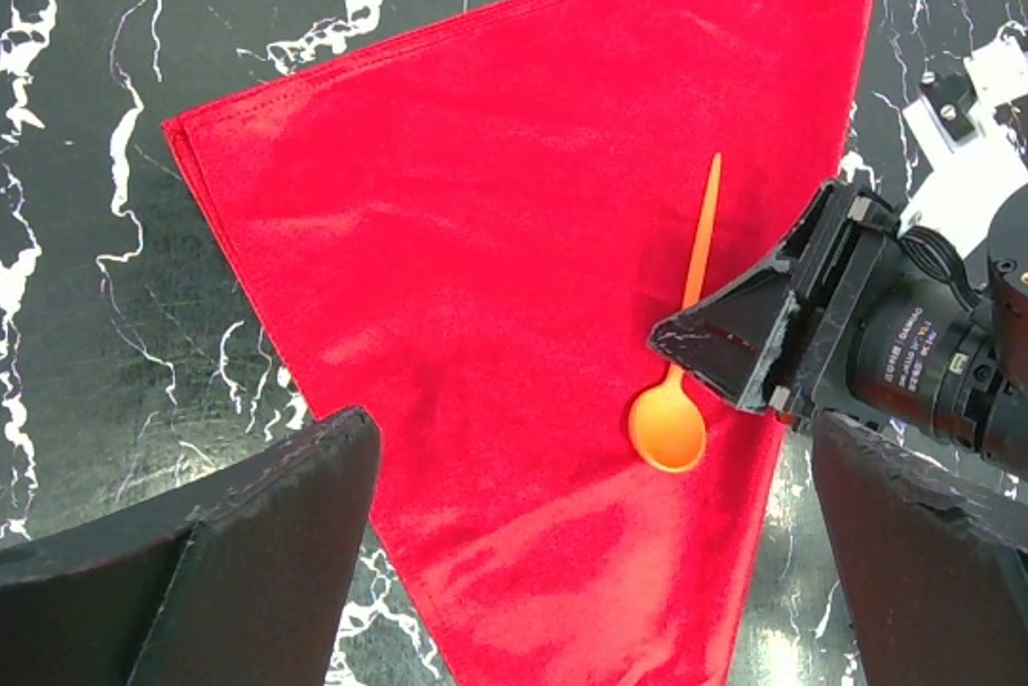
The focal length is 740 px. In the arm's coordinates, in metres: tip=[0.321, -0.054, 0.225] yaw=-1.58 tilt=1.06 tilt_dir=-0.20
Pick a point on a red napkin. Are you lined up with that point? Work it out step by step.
Red napkin: at (451, 209)
Where the gripper would land if it went straight down: (454, 442)
Gap right in the picture ≈ -0.008 m
Gap up in the picture ≈ 0.112 m
Picture right, in the arm's axes = (cos(yaw), sin(yaw)) = (cos(-1.58), sin(-1.58)) = (-0.009, -1.000)
Picture up, in the arm's axes = (-sin(yaw), cos(yaw)) = (1.000, -0.009)
Move = gap right * picture right + gap up * picture up = -0.008 * (-0.009, -1.000) + 0.112 * (1.000, -0.009) = (0.112, 0.007) m
Target = tip + move = (0.321, -0.054) + (0.112, 0.007) = (0.433, -0.047) m
Distance to move = sqrt(0.112^2 + 0.007^2) = 0.112 m
Lined up (within 0.02 m)? 0.112 >= 0.02, so no
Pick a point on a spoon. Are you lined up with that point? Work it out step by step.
Spoon: at (667, 428)
Where the gripper would land if it went straight down: (454, 442)
Gap right in the picture ≈ 0.105 m
Gap up in the picture ≈ 0.009 m
Picture right, in the arm's axes = (cos(yaw), sin(yaw)) = (cos(-1.58), sin(-1.58)) = (-0.009, -1.000)
Picture up, in the arm's axes = (-sin(yaw), cos(yaw)) = (1.000, -0.009)
Move = gap right * picture right + gap up * picture up = 0.105 * (-0.009, -1.000) + 0.009 * (1.000, -0.009) = (0.008, -0.105) m
Target = tip + move = (0.321, -0.054) + (0.008, -0.105) = (0.329, -0.159) m
Distance to move = sqrt(0.008^2 + (-0.105)^2) = 0.105 m
Lined up (within 0.02 m)? 0.105 >= 0.02, so no
